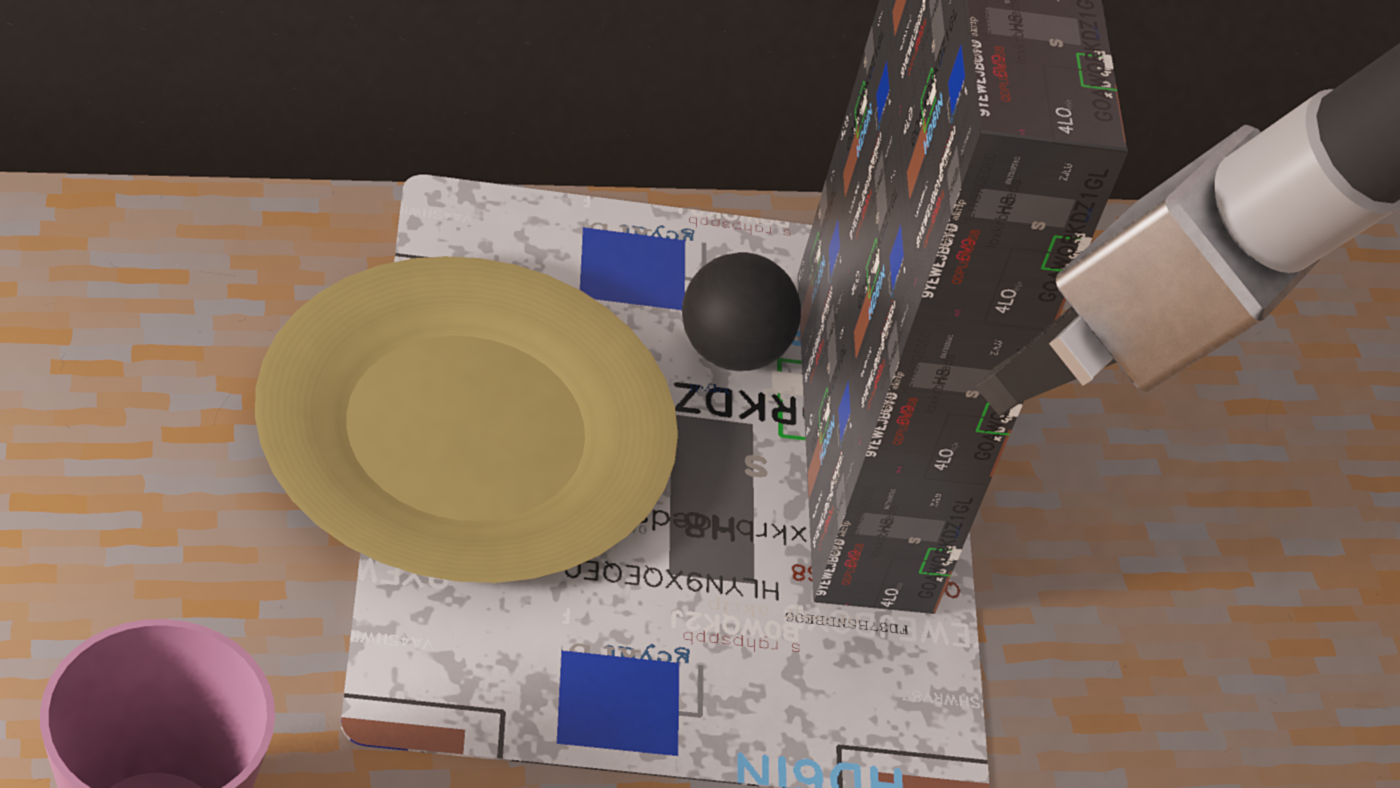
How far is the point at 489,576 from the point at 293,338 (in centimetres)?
15.8

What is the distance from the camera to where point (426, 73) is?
1571mm

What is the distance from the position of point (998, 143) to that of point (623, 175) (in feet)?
2.420

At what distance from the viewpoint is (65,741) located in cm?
98.3

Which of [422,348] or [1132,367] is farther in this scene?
[422,348]

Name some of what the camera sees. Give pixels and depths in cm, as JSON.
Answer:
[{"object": "plate", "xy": [466, 419], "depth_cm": 118.8}]

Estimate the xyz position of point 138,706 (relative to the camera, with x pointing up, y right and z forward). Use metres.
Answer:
(-0.123, -0.220, 1.013)

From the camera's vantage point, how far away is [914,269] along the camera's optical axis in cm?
102.5

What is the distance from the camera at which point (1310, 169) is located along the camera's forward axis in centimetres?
82.2

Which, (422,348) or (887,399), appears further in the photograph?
(422,348)

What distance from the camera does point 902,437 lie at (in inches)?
42.18

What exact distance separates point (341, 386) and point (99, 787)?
0.236 meters

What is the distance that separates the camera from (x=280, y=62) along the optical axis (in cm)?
154.8

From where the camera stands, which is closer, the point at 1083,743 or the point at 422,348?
the point at 1083,743

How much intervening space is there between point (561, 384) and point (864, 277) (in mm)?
170

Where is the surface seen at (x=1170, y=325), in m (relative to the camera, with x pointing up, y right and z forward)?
(0.023, 0.158, 0.867)

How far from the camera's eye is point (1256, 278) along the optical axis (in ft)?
2.794

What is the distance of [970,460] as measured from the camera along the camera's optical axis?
1.083 metres
